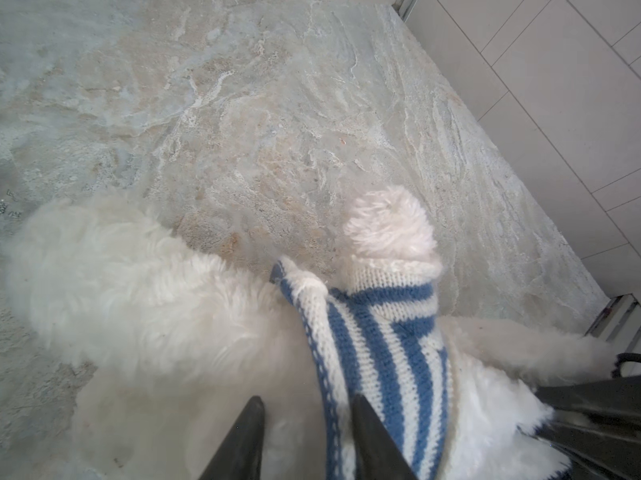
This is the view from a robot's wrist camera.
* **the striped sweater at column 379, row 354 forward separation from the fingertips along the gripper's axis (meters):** 0.011
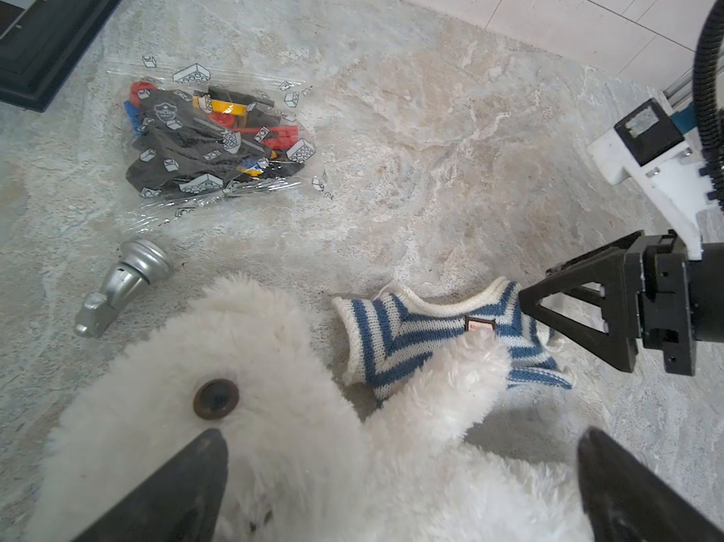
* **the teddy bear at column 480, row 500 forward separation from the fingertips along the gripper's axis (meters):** 0.037
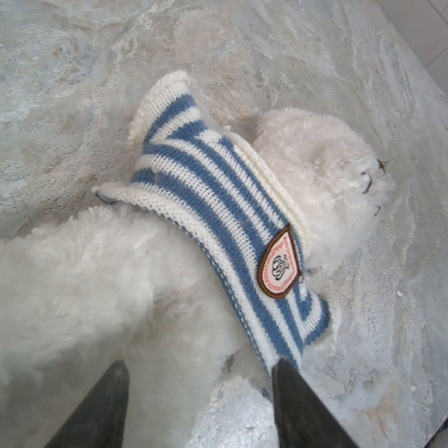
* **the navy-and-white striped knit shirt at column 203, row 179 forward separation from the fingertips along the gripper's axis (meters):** 0.075
